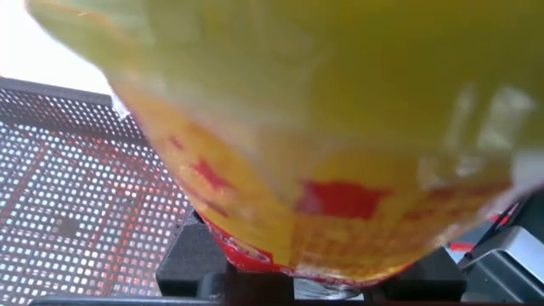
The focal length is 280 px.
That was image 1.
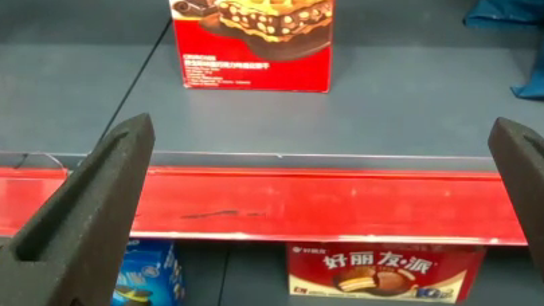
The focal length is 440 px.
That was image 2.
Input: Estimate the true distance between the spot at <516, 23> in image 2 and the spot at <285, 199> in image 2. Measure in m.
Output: They're about 0.277 metres apart.
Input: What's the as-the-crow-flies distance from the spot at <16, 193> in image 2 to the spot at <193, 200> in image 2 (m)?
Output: It comes to 0.095 metres.
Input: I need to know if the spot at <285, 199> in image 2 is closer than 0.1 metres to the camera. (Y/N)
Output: N
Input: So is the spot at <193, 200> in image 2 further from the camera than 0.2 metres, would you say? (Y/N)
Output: Y
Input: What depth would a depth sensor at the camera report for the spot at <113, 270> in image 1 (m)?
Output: I'd estimate 0.373 metres.
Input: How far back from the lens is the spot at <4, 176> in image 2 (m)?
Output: Close to 0.241 metres.
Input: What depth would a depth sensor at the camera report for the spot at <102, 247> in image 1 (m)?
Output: Looks like 0.380 metres.
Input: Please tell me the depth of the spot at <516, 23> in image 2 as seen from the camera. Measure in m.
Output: Close to 0.369 metres.
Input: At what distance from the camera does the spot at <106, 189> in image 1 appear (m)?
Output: 0.402 metres, roughly.
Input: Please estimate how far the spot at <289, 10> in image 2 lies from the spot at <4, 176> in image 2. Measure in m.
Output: It comes to 0.177 metres.
